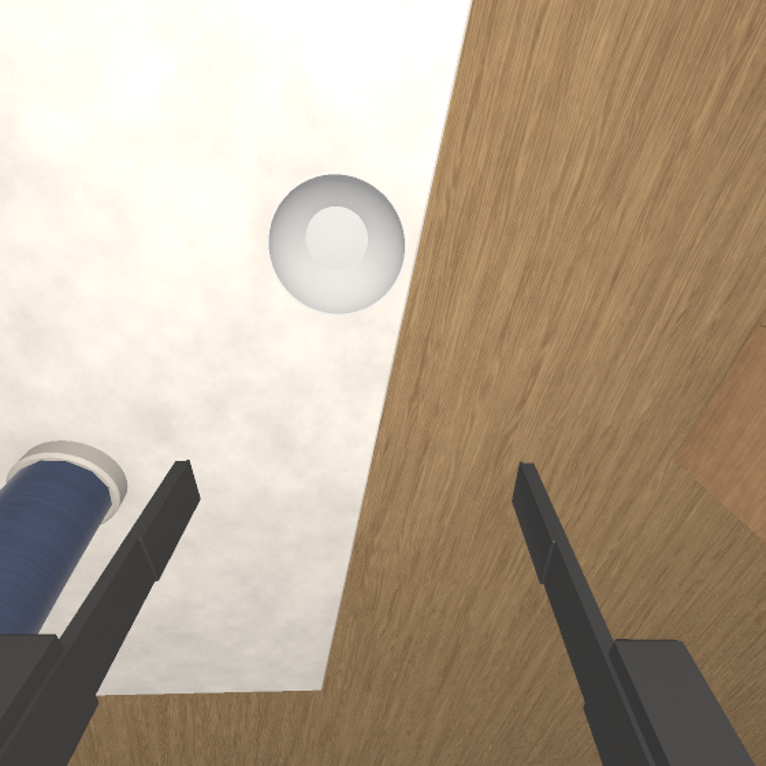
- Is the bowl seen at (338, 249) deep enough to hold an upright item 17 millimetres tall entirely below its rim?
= yes
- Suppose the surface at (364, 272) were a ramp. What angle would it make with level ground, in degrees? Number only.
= 47
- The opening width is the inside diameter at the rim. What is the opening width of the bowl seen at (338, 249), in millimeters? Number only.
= 91
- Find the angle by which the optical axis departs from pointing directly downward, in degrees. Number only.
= 29
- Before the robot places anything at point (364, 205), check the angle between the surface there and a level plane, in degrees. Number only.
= 48
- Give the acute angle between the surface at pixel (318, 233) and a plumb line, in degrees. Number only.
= 90
